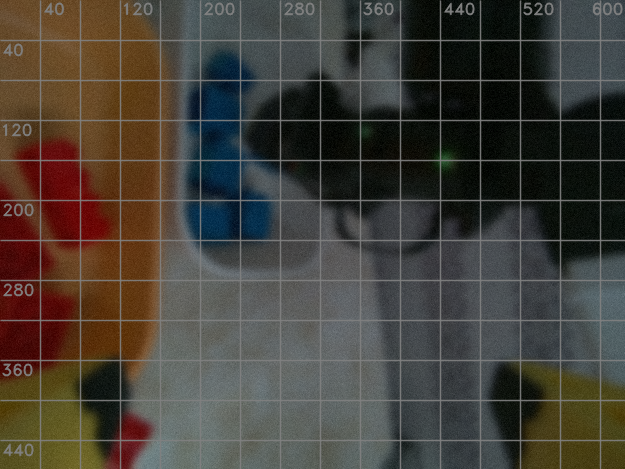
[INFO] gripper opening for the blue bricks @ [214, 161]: 4.2cm
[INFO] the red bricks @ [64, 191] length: 6.4cm
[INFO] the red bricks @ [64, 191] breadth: 3.3cm
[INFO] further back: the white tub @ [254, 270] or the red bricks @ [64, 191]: the white tub
